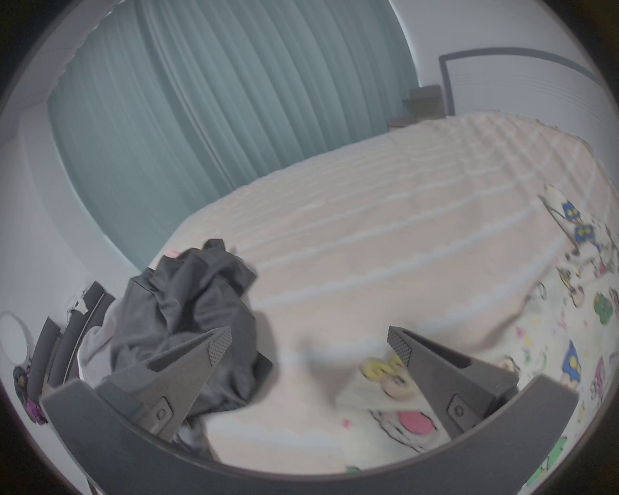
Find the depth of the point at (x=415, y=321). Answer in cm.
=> 13.3 cm
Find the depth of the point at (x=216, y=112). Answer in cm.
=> 86.0 cm
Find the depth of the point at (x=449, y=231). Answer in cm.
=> 18.6 cm
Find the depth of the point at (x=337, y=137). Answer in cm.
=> 109.8 cm
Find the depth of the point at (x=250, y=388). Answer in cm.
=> 11.5 cm
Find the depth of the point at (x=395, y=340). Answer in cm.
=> 8.2 cm
